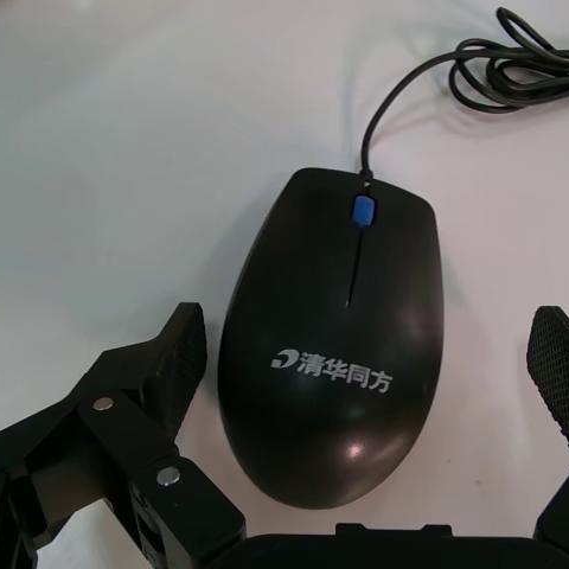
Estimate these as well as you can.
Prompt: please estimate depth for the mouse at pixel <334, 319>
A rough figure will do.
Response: 13 centimeters from the camera.

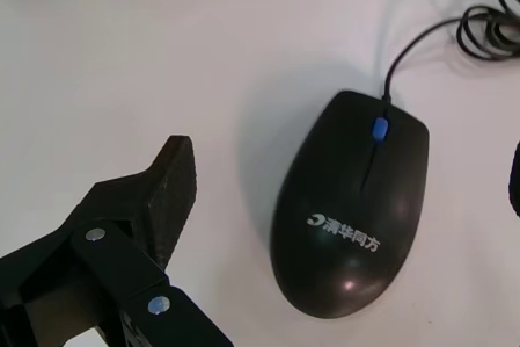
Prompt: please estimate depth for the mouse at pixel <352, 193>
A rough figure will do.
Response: 20 centimeters from the camera.

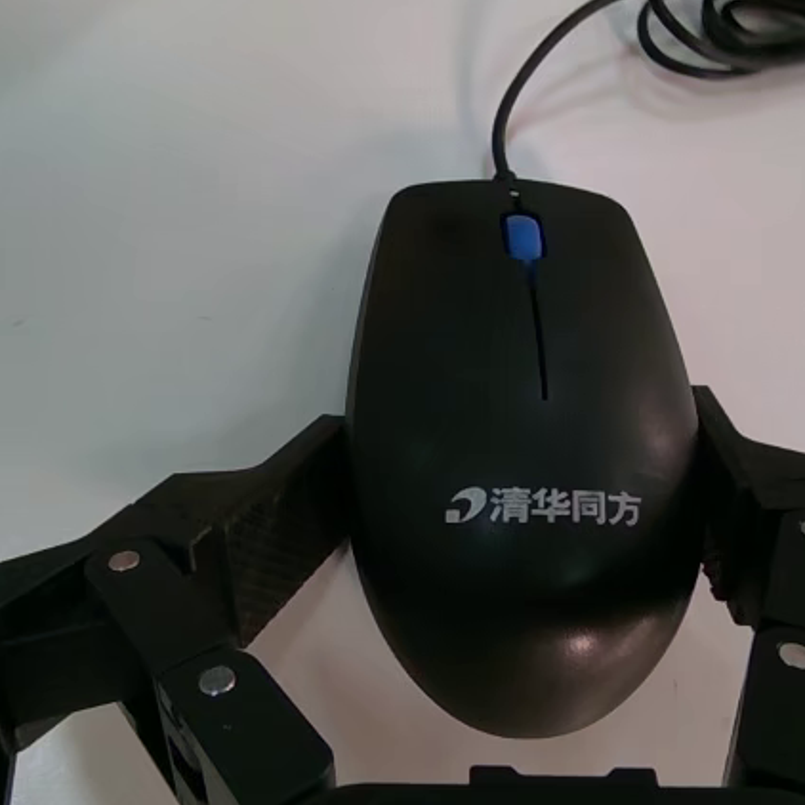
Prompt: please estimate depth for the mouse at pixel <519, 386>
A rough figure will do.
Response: 13 centimeters from the camera.

